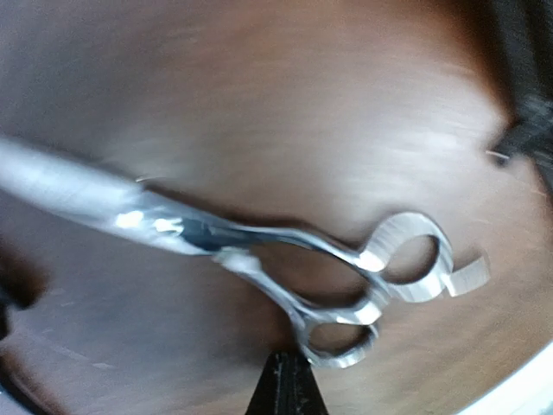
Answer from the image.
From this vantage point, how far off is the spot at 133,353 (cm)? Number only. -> 9.3
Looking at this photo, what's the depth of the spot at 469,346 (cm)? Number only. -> 10.0
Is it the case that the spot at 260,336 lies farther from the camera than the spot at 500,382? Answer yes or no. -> No.
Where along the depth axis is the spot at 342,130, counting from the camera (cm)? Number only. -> 6.7
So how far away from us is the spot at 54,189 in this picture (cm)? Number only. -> 6.8
